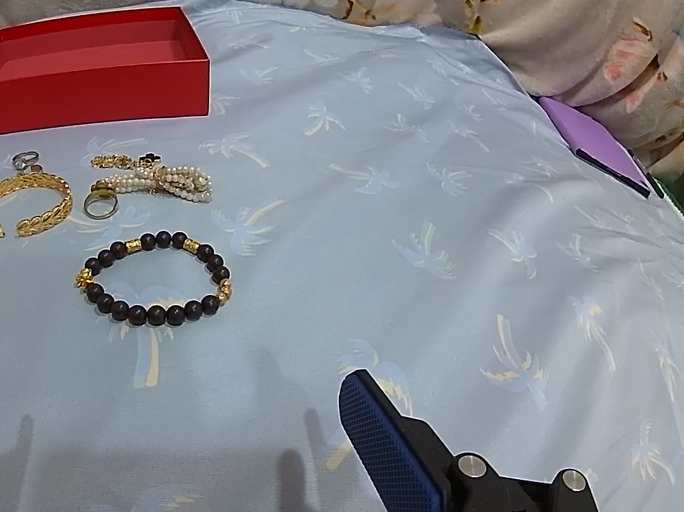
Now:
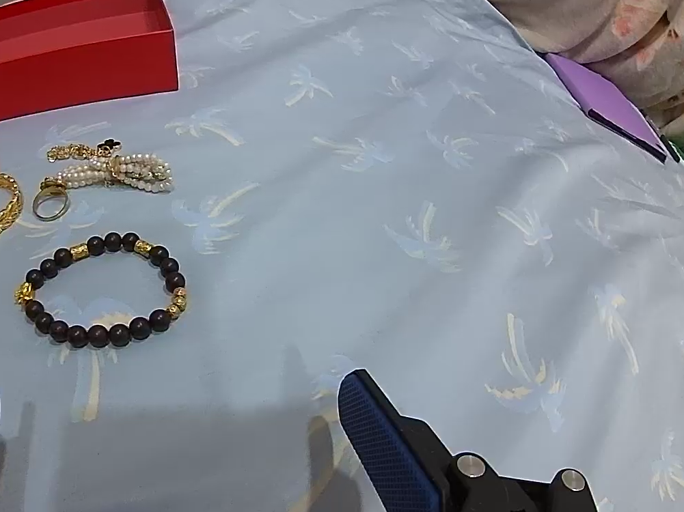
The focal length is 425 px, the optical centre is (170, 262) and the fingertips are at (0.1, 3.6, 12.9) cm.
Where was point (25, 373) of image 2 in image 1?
[86, 346]
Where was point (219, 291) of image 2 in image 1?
[255, 285]
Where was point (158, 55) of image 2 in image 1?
[191, 81]
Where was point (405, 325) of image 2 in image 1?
[410, 319]
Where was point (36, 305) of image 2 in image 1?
[97, 288]
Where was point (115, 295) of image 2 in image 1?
[167, 284]
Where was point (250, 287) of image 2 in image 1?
[283, 283]
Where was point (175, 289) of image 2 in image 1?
[221, 280]
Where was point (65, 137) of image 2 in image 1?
[106, 149]
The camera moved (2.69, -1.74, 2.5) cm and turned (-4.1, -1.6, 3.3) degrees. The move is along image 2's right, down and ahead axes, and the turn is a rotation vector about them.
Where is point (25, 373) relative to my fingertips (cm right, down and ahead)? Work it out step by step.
In image 1: (86, 346)
Lens distortion: too large to triangulate
Estimated depth ≈ 15.1 cm
Right of the camera ≈ -5.5 cm
Down from the camera ≈ 4.2 cm
From the fingertips = (right, down, depth) - fingertips = (-5.5, 4.2, 15.1) - (0.1, 3.6, 12.9) = (-5.6, 0.6, 2.2) cm
Would the fingertips close on that exact spot? no
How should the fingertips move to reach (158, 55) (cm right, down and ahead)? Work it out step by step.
In image 1: (191, 81)
Lens distortion: too large to triangulate
Estimated depth ≈ 27.9 cm
Right of the camera ≈ -0.9 cm
Down from the camera ≈ -14.8 cm
From the fingertips = (right, down, depth) - fingertips = (-0.9, -14.8, 27.9) - (0.1, 3.6, 12.9) = (-1.0, -18.4, 15.0) cm
Would the fingertips close on that exact spot? no
